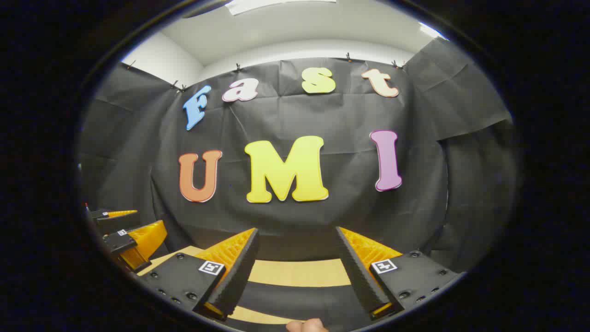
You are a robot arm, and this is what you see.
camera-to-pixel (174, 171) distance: 72.7 cm
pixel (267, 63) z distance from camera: 93.4 cm
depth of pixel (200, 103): 87.3 cm
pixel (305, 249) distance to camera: 65.4 cm
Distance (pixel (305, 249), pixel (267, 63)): 152.3 cm
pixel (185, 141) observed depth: 78.9 cm
